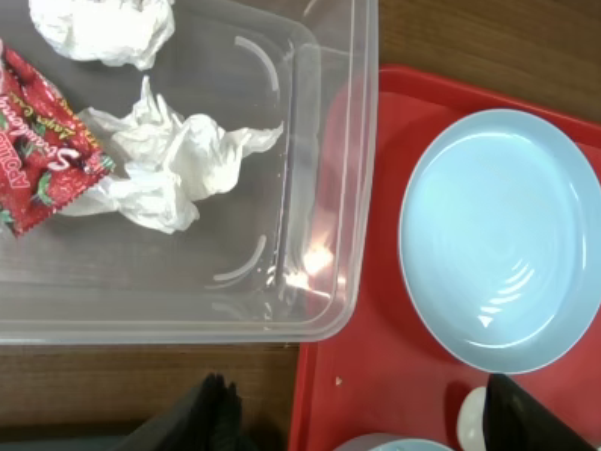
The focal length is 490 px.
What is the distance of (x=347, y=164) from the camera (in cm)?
21.7

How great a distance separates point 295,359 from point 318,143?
13.3 centimetres

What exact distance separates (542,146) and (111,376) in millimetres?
321

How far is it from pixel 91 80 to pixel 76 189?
0.239ft

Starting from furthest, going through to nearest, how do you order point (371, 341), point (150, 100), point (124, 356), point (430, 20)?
1. point (430, 20)
2. point (371, 341)
3. point (124, 356)
4. point (150, 100)

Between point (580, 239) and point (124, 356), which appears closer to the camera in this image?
point (124, 356)

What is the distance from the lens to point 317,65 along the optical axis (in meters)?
0.300

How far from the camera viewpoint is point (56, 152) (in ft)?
0.785

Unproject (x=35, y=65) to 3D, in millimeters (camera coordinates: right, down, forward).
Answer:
(-135, -82, 270)

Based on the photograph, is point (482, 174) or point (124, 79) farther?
point (482, 174)

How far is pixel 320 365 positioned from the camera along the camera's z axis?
304 mm

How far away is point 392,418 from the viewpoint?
315mm

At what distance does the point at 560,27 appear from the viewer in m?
0.374

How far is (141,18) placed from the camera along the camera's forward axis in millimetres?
254

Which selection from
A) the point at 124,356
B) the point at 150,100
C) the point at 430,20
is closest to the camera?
the point at 150,100

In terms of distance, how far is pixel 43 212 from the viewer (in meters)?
0.239

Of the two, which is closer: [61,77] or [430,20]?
[61,77]

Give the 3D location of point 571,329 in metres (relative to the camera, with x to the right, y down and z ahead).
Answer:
(0.204, 0.078, 0.346)

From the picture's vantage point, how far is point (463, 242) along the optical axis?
1.102 feet

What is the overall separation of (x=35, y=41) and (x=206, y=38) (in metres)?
0.086

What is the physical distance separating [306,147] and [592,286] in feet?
0.805

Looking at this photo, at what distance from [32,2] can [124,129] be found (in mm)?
71

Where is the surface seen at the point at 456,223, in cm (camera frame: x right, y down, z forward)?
(11.0, -0.2, 33.5)
